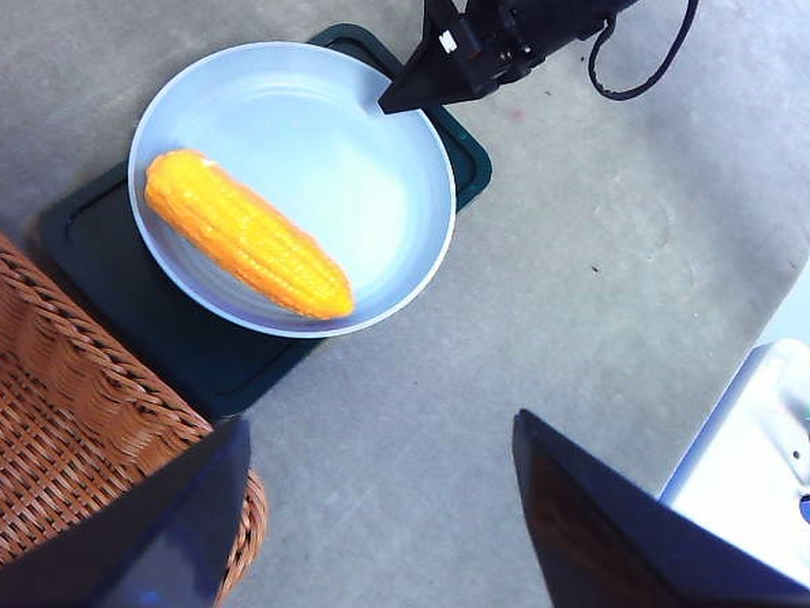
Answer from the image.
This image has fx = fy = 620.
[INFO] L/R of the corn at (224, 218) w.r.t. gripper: Left
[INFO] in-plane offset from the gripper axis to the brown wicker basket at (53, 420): 176 mm left; 114 mm down
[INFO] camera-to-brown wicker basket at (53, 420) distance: 330 mm
